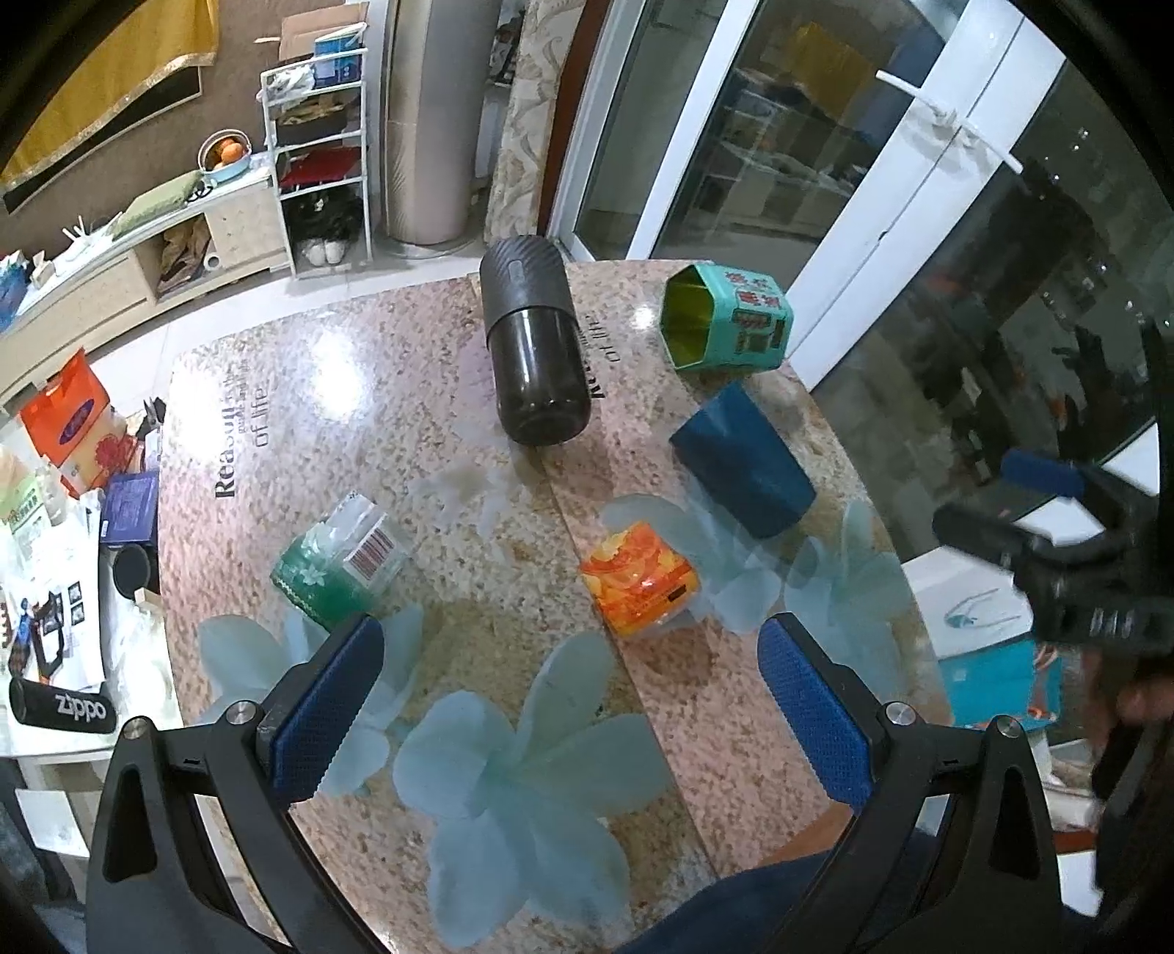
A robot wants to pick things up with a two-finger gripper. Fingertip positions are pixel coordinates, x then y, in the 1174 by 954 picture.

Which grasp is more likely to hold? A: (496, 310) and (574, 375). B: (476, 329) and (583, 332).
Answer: B

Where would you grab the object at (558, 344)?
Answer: [[474, 331], [583, 329]]

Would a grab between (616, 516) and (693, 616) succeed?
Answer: Yes

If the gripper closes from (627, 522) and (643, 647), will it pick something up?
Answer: Yes

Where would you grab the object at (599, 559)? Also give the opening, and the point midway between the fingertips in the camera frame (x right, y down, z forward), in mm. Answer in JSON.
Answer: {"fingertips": [[597, 531], [671, 634]], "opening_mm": 82, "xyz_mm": [36, 60, 281]}

